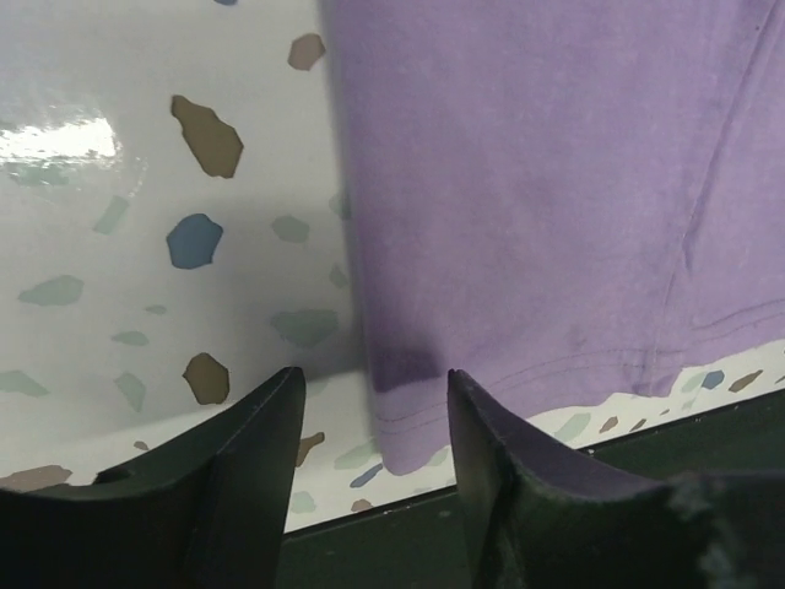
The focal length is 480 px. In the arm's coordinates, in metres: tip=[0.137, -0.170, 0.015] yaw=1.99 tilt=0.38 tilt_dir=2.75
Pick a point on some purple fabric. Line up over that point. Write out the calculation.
Purple fabric: at (566, 165)
Going straight down, the gripper lands at: (368, 361)
Offset right in the picture ≈ 0.060 m
Offset up in the picture ≈ 0.060 m
Picture right, in the arm's axes = (cos(yaw), sin(yaw)) = (cos(1.99), sin(1.99)) = (-0.407, 0.913)
Picture up, in the arm's axes = (-sin(yaw), cos(yaw)) = (-0.913, -0.407)
Move = offset right × picture right + offset up × picture up = 0.060 × (-0.407, 0.913) + 0.060 × (-0.913, -0.407) = (-0.079, 0.030) m
Target = tip + move = (0.137, -0.170) + (-0.079, 0.030) = (0.058, -0.140) m
Length of the move = √((-0.079)² + 0.030²) = 0.085 m
Already lined up (within 0.02 m)? 0.085 ≥ 0.02, so no
